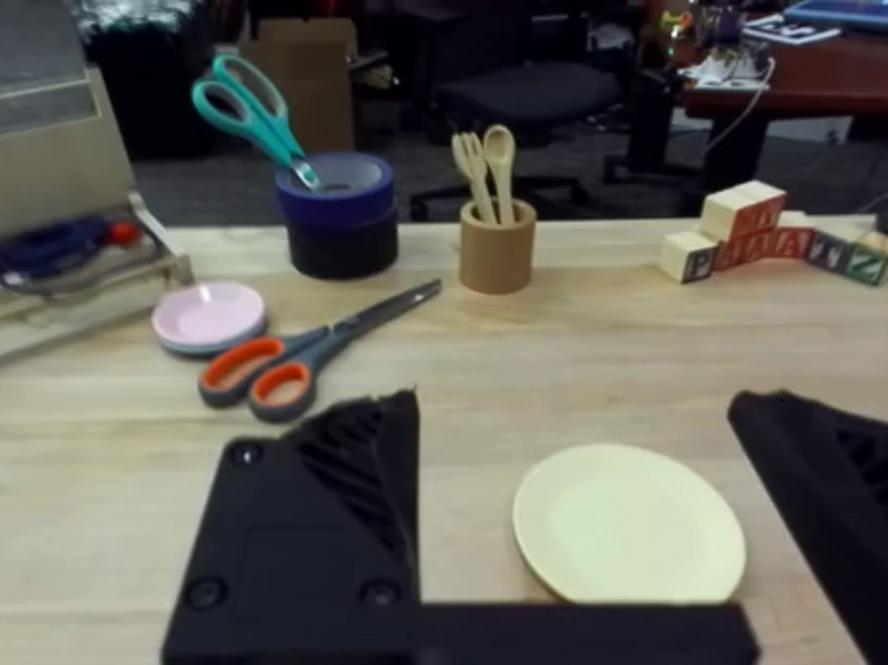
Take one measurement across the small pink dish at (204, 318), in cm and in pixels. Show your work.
Real size ≈ 8.0 cm
Opposite edges: (153, 316), (264, 316)
Size in pixels = 264 - 153 = 111 px
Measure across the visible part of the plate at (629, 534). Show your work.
Real size ≈ 11.7 cm
Opposite edges: (513, 523), (738, 523)
Size in pixels = 738 - 513 = 225 px
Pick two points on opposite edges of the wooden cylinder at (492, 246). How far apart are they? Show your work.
Real size ≈ 5.6 cm
Opposite edges: (462, 246), (533, 248)
Size in pixels = sqrt((533 - 462)^2 + (248 - 246)^2) = 71 px
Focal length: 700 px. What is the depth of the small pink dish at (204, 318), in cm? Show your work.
Depth = focal length * real size / size in pixels = 700 * 8.0 / 111 = 50.5 cm
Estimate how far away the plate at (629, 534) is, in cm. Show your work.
Depth = focal length * real size / size in pixels = 700 * 11.7 / 225 = 36.4 cm
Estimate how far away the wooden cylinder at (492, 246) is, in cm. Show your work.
Depth = focal length * real size / size in pixels = 700 * 5.6 / 71 = 55.2 cm
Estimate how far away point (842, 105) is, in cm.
130.8
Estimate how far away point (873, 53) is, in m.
1.518
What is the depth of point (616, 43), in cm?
302.8
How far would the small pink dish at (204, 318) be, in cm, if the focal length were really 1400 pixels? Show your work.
Depth = focal length * real size / size in pixels = 1400 * 8.0 / 111 = 100.9 cm
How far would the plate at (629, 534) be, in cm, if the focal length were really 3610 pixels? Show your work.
Depth = focal length * real size / size in pixels = 3610 * 11.7 / 225 = 187.7 cm
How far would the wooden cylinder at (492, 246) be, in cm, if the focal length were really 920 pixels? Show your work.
Depth = focal length * real size / size in pixels = 920 * 5.6 / 71 = 72.6 cm
